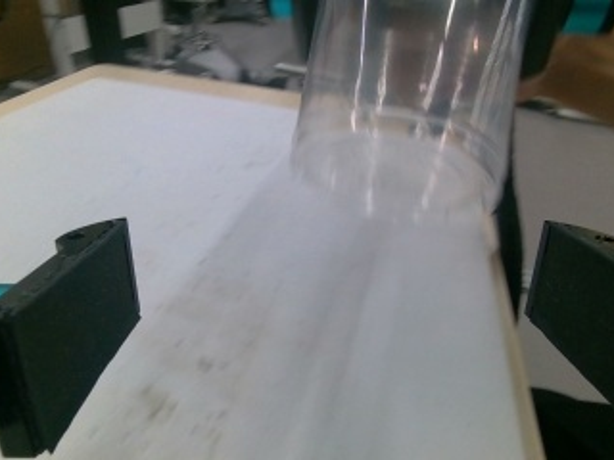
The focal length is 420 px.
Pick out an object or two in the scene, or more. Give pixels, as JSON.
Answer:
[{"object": "cup", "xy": [405, 106]}]

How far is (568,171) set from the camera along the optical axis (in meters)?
2.121

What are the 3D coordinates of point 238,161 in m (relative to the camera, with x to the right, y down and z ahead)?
(-0.068, -0.068, 0.413)

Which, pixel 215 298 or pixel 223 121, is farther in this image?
pixel 223 121

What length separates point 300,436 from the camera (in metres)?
0.197

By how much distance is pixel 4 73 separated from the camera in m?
2.218

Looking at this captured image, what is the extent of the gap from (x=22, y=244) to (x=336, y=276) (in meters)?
0.221

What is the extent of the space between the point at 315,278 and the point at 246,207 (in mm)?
99

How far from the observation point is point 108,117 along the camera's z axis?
0.468 m

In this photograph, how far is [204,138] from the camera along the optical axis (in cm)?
44.8

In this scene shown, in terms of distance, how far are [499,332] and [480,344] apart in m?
0.019

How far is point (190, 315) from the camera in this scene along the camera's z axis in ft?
0.817

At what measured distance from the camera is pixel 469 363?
24.3 cm

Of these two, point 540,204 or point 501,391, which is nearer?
point 501,391

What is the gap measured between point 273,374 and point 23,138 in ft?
1.203

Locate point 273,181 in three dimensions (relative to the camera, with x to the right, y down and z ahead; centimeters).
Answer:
(-3.2, -4.6, 39.0)

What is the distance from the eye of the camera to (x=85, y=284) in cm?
7.2

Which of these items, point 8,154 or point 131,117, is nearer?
point 8,154
